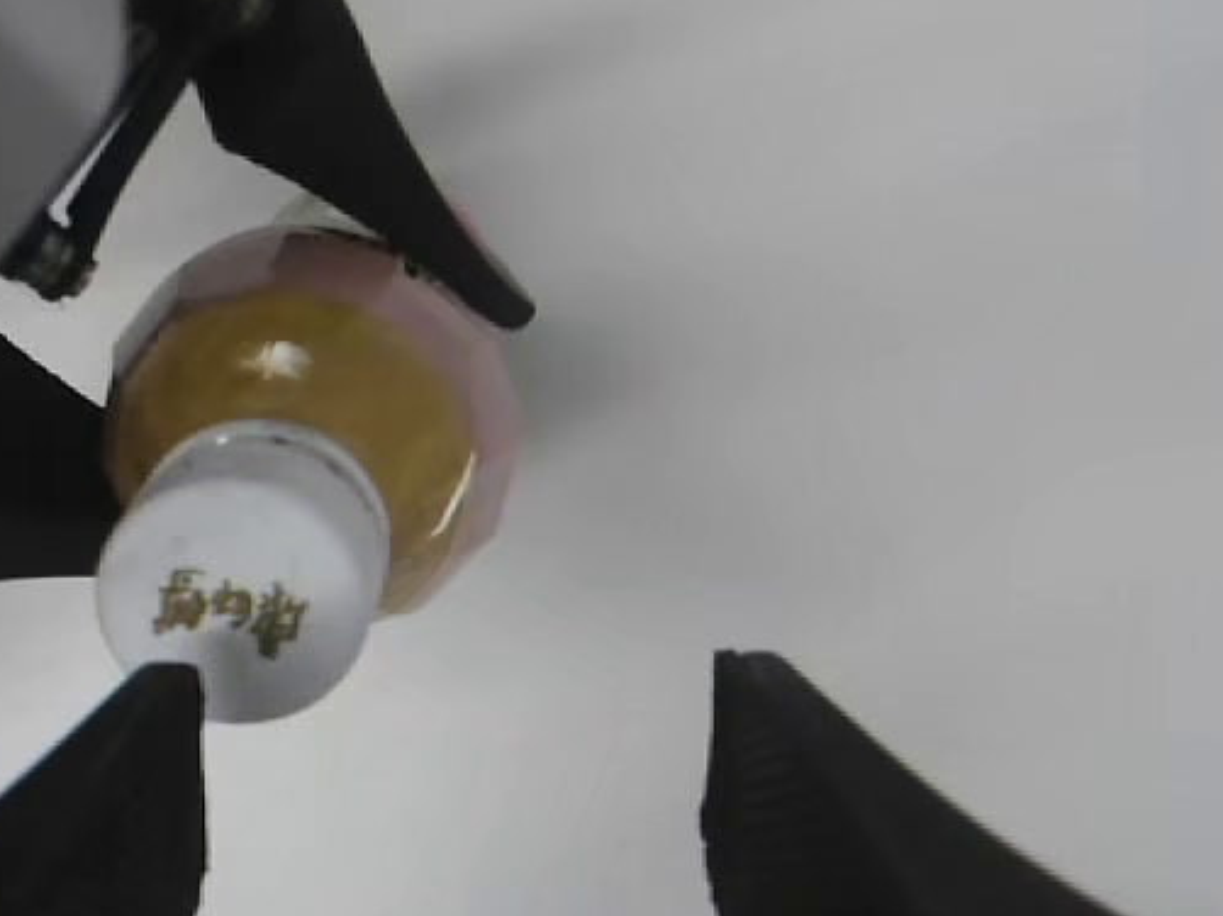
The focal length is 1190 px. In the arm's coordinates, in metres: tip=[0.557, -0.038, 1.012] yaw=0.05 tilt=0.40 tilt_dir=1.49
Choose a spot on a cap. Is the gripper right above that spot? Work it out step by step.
Cap: at (235, 612)
Spot straight below the gripper: (405, 558)
Offset right in the image ≈ -0.023 m
Offset up in the image ≈ 0.013 m (measured parallel to the ground, though from here the point appears below the landing spot)
Image right, in the arm's axes = (cos(yaw), sin(yaw)) = (cos(0.05), sin(0.05)) = (0.999, 0.050)
Image up, in the arm's axes = (-sin(yaw), cos(yaw)) = (-0.050, 0.999)
Move = offset right × image right + offset up × image up = -0.023 × (0.999, 0.050) + 0.013 × (-0.050, 0.999) = (-0.024, 0.012) m
Target = tip + move = (0.557, -0.038) + (-0.024, 0.012) = (0.533, -0.026) m
Length of the move = √((-0.024)² + 0.012²) = 0.027 m
Lined up (within 0.02 m)? 0.027 ≥ 0.02, so no
